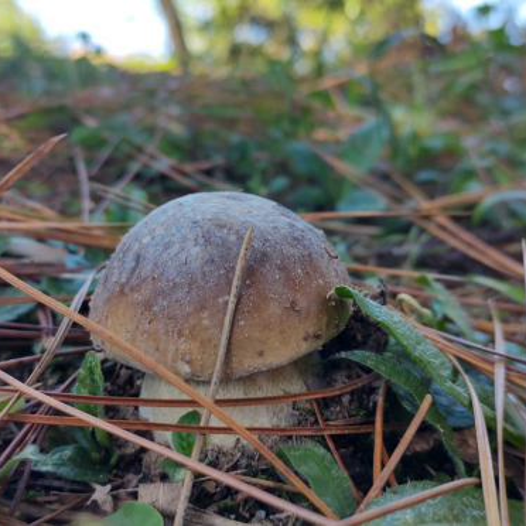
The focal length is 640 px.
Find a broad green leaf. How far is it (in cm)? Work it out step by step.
Location: (412, 345)
Edges: (335, 287), (471, 405)
Size in the image = √((471 - 335)² + (405 - 287)²) = 180 px
True size ≈ 4.3 cm
Depth = focal length · true size / size in the image = 640 · 4.3 / 180 = 15.3 cm
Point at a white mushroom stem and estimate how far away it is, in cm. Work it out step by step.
Location: (235, 390)
Edges: (140, 415), (311, 383)
Size in the image = √((311 - 140)² + (415 - 383)²) = 174 px
True size ≈ 4.7 cm
Depth = focal length · true size / size in the image = 640 · 4.7 / 174 = 17.3 cm
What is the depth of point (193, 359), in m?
0.154
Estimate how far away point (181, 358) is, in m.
0.154
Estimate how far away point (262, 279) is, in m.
0.159
